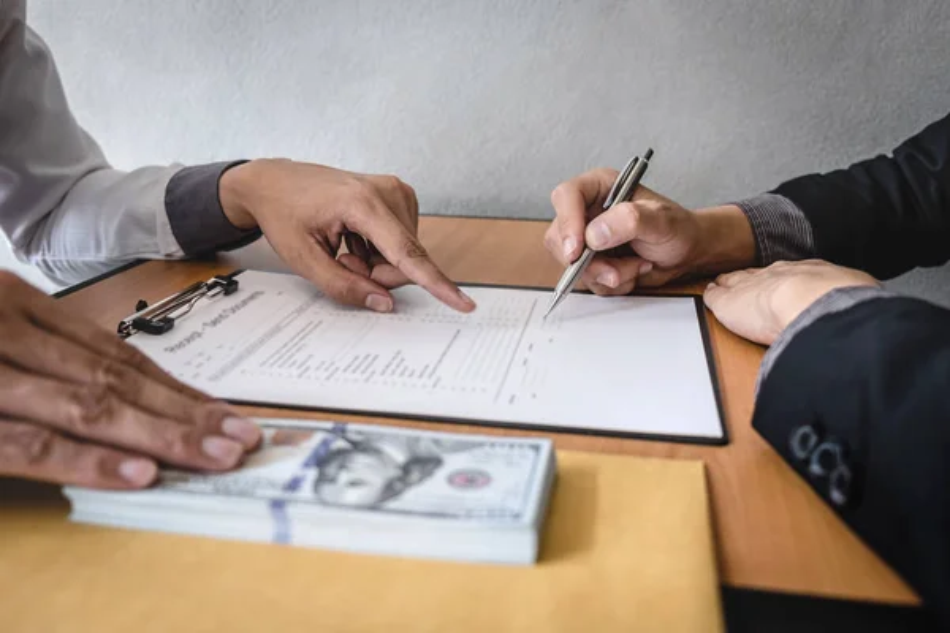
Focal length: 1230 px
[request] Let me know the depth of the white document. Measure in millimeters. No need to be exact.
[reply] 561
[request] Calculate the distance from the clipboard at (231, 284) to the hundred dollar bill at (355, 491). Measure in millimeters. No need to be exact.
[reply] 251
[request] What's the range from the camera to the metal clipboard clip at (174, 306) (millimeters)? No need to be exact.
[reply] 614
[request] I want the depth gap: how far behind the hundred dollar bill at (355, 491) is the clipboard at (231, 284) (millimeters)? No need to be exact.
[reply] 222
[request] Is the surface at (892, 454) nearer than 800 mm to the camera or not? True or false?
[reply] True.
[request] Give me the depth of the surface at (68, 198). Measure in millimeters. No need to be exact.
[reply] 750
